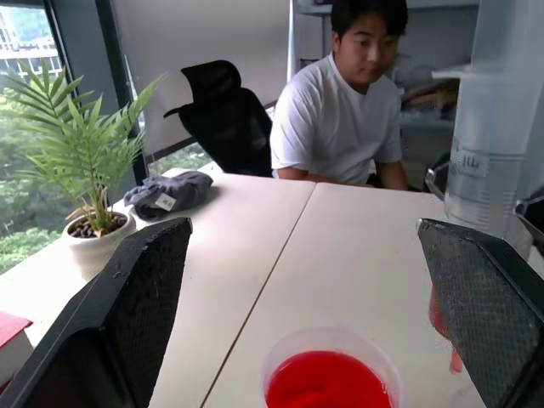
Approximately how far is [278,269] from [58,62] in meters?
0.977

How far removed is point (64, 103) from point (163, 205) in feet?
0.790

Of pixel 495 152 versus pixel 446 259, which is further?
pixel 495 152

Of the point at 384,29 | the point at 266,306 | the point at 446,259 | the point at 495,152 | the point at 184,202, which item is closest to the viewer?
the point at 446,259

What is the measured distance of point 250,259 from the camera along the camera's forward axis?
51.3cm

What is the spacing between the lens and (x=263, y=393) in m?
0.235

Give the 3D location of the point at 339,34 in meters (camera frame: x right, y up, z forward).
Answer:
(0.182, 0.456, 0.879)

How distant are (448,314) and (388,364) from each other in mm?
187

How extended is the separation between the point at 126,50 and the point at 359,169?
78.2 cm

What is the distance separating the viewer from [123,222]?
47.9 centimetres

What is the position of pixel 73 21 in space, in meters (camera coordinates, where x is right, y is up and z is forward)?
(-0.547, 0.515, 0.921)

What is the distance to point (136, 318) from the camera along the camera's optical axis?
6.6 cm

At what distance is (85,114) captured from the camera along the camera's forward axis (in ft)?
1.319

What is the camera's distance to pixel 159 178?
0.672m

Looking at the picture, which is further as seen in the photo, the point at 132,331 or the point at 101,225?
the point at 101,225

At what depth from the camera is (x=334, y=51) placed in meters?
0.914

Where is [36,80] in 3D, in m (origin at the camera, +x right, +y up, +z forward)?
(-0.279, 0.151, 0.396)

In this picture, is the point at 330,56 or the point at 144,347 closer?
the point at 144,347

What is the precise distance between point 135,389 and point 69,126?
0.396m

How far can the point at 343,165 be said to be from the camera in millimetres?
1021

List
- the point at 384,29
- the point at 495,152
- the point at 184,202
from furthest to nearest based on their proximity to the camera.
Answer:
the point at 384,29, the point at 184,202, the point at 495,152

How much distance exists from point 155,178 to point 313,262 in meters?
0.370

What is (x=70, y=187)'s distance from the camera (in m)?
0.399
